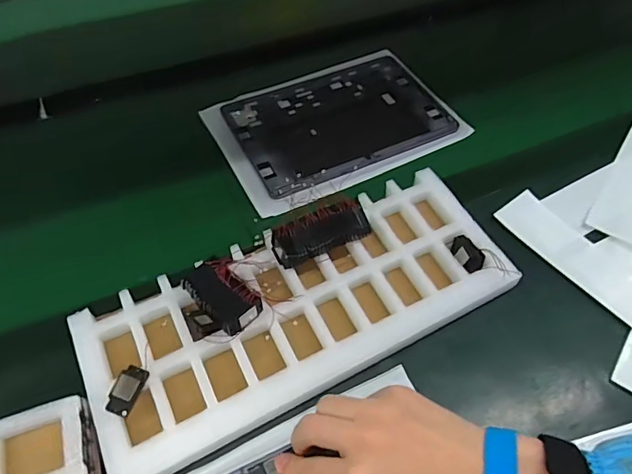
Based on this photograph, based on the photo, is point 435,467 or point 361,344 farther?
point 361,344

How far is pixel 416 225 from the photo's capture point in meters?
0.492

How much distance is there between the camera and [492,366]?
0.421m

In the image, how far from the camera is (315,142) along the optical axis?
591 mm

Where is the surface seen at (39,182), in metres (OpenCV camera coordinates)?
(-0.401, -0.079, 0.719)

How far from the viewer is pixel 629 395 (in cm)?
40.8

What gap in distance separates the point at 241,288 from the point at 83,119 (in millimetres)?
473

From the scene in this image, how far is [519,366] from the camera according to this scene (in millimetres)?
424

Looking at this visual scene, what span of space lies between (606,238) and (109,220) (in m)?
0.657

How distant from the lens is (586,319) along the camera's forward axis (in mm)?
449

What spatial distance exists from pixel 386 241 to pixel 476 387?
6.07 inches

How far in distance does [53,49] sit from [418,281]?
60.7 centimetres

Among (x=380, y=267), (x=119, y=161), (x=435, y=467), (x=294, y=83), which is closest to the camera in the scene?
(x=435, y=467)

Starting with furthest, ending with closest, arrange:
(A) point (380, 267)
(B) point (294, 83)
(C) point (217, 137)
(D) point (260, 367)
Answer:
(B) point (294, 83) → (C) point (217, 137) → (A) point (380, 267) → (D) point (260, 367)

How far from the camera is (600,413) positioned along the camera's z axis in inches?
15.75

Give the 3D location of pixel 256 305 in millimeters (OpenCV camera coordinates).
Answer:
(-50, 58, 416)

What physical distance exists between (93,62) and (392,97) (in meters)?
0.441

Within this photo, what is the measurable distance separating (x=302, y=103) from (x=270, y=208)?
179mm

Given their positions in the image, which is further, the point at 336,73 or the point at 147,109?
the point at 147,109

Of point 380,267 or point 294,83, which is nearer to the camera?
point 380,267

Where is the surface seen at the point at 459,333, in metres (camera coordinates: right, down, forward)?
(0.125, 0.084, 0.426)

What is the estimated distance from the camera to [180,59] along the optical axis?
29.84 inches

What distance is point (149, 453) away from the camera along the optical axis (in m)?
0.358
